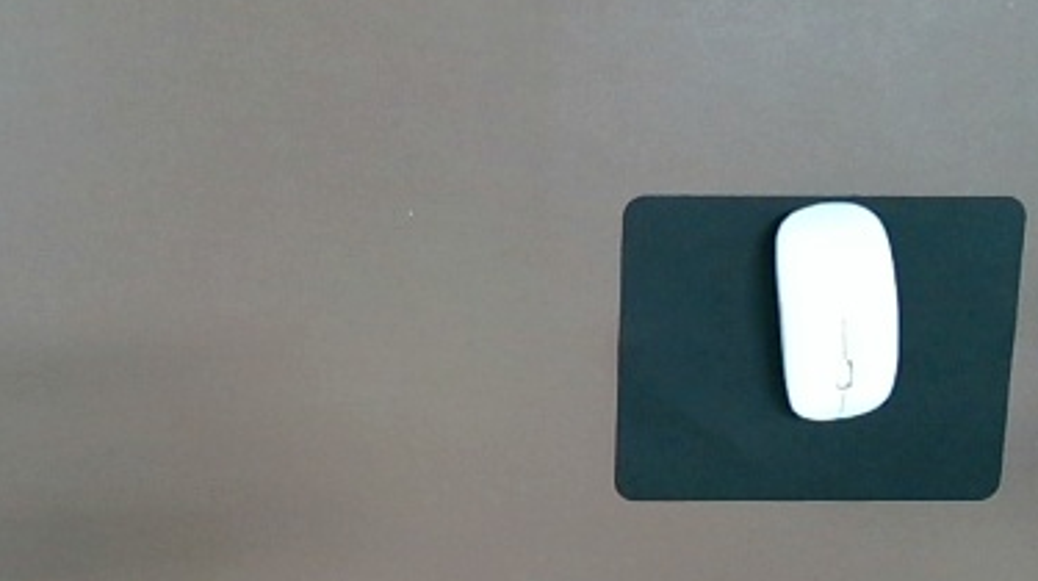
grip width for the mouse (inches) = 2
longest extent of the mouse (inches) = 4
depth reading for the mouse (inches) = 21
